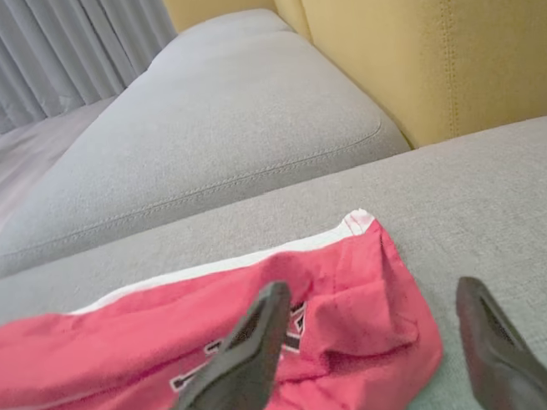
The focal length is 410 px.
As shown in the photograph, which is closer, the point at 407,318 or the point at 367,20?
the point at 407,318

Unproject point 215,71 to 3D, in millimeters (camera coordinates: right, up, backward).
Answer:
(-118, 284, -980)

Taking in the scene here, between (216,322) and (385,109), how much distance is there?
1.793ft

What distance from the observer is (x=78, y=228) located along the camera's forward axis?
1.768 ft

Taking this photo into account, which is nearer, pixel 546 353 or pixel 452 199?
pixel 546 353

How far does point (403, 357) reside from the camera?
140mm

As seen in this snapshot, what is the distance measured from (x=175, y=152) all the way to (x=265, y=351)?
52.3 centimetres

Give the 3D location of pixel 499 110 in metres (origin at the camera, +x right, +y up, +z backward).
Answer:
(0.253, 0.110, -0.440)

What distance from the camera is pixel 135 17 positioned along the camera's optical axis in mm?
3421

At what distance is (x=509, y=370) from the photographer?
66 mm

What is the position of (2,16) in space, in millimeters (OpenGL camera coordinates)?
(-1815, 1273, -3388)

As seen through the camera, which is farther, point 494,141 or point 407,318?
point 494,141

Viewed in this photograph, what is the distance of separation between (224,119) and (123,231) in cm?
20.9

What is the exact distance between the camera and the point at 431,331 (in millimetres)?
150

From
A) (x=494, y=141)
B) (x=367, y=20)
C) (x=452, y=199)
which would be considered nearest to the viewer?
(x=452, y=199)

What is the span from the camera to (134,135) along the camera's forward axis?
0.689m

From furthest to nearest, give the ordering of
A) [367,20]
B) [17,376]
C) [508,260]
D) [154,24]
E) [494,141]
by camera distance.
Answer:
[154,24] > [367,20] > [494,141] > [508,260] > [17,376]

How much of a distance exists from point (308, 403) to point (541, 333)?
10.0 centimetres

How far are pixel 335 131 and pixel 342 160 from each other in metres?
0.045

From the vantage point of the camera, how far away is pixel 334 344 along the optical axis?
13.9 cm

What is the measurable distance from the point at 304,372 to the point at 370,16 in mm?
581

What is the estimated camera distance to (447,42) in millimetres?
428

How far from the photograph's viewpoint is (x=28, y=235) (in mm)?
554
